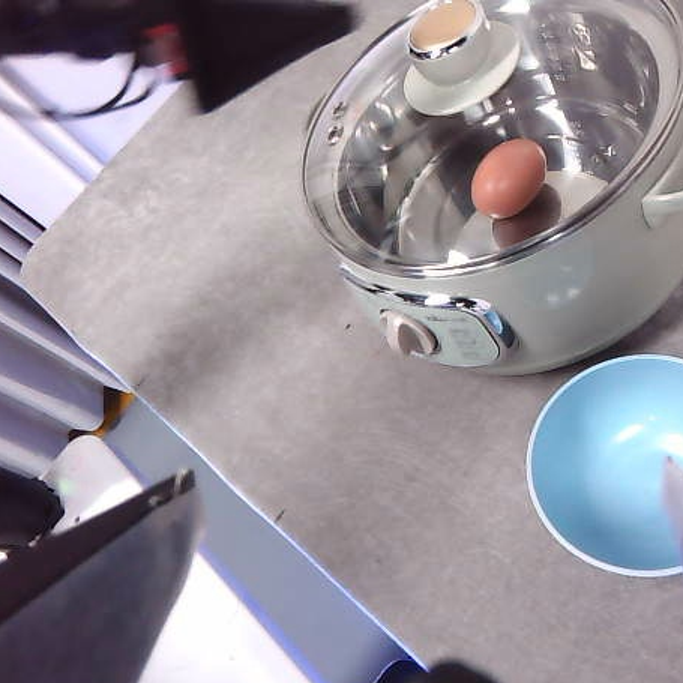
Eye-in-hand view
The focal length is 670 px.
For grasp planning: is the width of the brown egg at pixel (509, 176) less than 0.031 meters? Answer in JSON. Answer: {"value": false}
Is the brown egg down or up from the bowl at pixel (635, 412), going by the image? Answer in JSON. Answer: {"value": "up"}
Would a person carrying the brown egg over to the bowl at pixel (635, 412) have to move it toward the right or the left side of the photo? Answer in JSON. Answer: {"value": "right"}
right or left: to end up in the horizontal centre of the frame, which way does the lid move? Answer in JSON. Answer: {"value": "left"}
In the photo, compared with the bowl at pixel (635, 412), is the lid down or up? Answer in JSON. Answer: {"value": "up"}
